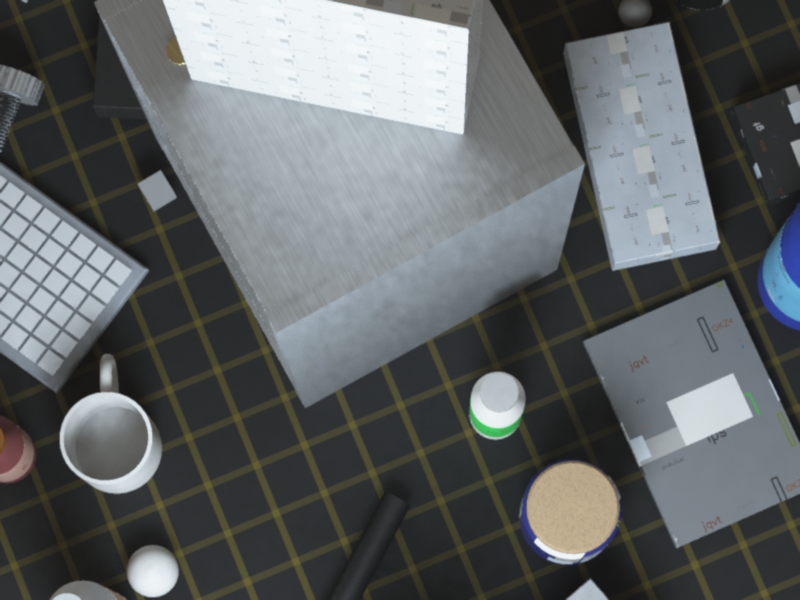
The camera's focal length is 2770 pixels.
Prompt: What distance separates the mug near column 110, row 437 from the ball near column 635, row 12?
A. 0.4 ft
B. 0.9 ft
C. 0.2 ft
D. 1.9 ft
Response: D.

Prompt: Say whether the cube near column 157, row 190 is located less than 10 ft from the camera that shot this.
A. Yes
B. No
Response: A.

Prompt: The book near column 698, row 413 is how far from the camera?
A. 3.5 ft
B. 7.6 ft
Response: B.

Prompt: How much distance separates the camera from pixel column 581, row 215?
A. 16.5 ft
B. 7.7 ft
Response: B.

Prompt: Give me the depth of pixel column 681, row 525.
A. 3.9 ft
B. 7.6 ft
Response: B.

